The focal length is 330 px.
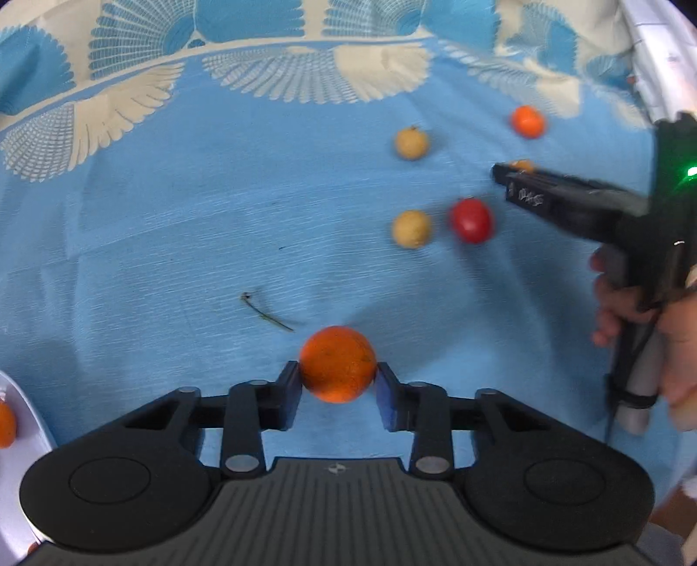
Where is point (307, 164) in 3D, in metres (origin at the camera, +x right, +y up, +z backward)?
(-0.023, 0.092, -0.221)

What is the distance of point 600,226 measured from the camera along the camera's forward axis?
4.64 inches

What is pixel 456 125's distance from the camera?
10.11 inches

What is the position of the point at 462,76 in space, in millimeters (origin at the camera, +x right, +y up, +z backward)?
(144, 251, -298)

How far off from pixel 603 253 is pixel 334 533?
20.4 centimetres

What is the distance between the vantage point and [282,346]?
0.167 meters

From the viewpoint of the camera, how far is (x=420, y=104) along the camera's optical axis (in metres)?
0.264

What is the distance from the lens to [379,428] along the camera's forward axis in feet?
0.502

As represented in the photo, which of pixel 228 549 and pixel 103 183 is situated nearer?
pixel 228 549

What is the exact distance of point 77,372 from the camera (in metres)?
0.147

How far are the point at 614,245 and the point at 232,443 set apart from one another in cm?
17.8

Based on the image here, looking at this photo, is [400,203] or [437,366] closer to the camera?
[437,366]

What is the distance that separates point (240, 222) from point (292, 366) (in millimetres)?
109

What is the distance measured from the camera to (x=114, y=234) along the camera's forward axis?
7.35 inches

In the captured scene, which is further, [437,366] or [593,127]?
[593,127]

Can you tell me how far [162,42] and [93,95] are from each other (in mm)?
100

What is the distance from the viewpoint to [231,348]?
16.4 centimetres

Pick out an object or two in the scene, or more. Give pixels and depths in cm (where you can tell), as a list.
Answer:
- blue sheet [174, 217]: 19.5 cm
- plate [26, 418]
- mandarin [337, 363]: 13.0 cm
- red fruit [471, 220]: 19.7 cm
